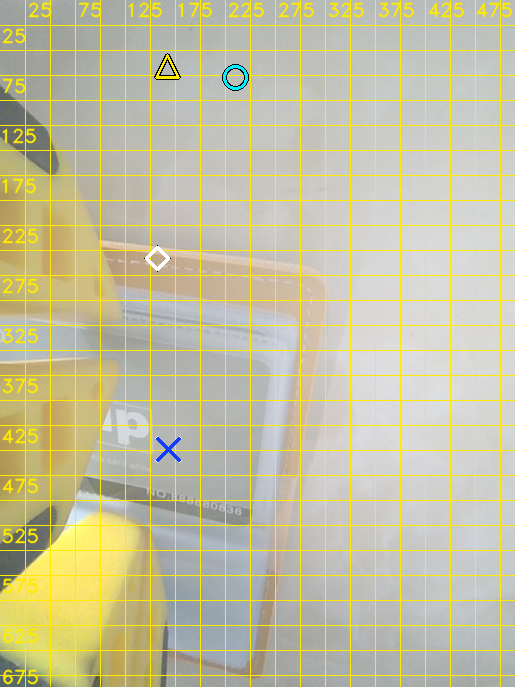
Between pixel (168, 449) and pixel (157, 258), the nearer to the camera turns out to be pixel (157, 258).
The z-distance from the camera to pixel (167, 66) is 8 centimetres.
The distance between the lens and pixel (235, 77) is 8 centimetres.
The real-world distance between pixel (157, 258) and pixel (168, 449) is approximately 5 centimetres.
